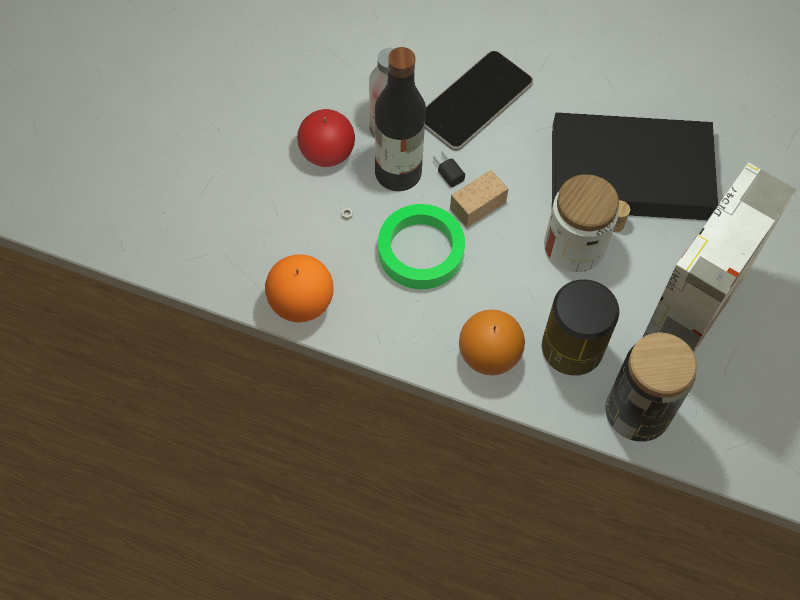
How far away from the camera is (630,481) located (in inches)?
85.35

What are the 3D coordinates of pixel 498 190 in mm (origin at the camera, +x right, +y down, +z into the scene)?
(122, -135, 1494)

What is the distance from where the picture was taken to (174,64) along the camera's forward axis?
161.3cm

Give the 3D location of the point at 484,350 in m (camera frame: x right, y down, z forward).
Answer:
(0.095, 0.057, 1.365)

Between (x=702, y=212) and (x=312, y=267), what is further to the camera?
(x=702, y=212)

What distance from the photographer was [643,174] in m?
1.51

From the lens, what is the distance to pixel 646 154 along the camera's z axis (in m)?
1.52

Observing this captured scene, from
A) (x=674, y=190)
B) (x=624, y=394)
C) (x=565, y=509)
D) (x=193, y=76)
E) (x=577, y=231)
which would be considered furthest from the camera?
(x=565, y=509)

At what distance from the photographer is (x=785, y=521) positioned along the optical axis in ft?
4.45

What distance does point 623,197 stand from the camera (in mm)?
1494

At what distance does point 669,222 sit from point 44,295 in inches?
50.96

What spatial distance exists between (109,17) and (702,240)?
868mm

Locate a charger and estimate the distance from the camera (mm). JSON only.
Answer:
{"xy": [450, 171], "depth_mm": 1522}

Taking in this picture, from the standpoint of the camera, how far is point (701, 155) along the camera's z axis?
1524mm

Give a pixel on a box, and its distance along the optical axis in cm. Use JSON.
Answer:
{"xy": [478, 198], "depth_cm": 148.8}

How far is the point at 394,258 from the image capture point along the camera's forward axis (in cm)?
146.0

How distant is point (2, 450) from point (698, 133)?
53.24 inches

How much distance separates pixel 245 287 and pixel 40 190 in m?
0.30

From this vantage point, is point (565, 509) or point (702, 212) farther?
point (565, 509)
